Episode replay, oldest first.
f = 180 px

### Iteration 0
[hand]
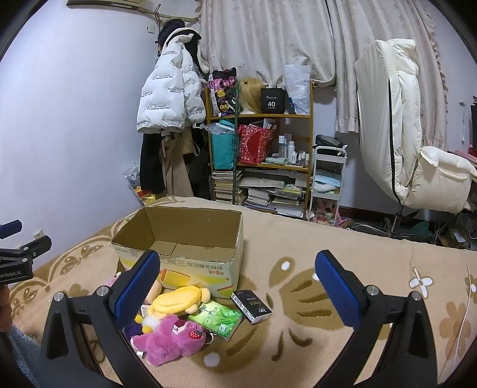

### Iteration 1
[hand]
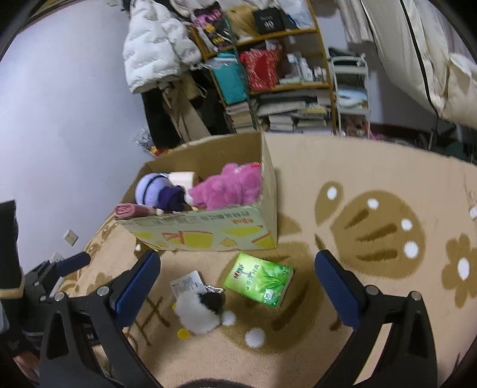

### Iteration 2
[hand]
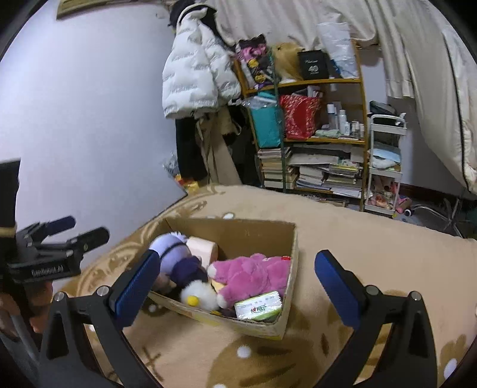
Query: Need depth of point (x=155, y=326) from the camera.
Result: Depth: 25.4 centimeters.
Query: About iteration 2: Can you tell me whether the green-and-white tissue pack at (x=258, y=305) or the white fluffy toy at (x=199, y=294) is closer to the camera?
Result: The green-and-white tissue pack is nearer the lens.
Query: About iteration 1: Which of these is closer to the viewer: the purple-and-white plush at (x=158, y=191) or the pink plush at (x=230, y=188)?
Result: The pink plush, it seems.
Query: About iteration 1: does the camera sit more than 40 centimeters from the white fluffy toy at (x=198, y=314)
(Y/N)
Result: N
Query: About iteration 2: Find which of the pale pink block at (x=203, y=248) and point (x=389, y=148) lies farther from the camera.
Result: That would be point (x=389, y=148).
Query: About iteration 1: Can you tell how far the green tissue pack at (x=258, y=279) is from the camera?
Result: About 20.5 centimeters.
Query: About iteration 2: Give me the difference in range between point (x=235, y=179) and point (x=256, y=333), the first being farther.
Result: Close to 107.1 centimeters.
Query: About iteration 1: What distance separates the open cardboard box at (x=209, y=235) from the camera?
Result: 24.4 centimeters from the camera.
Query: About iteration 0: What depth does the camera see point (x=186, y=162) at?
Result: The depth is 130.9 centimeters.
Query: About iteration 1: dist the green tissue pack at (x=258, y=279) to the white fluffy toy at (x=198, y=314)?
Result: Straight line: 8.7 centimeters.
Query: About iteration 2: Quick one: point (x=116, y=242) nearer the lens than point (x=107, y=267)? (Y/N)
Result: N
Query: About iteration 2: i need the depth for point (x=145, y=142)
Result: Estimated at 115.8 centimeters.
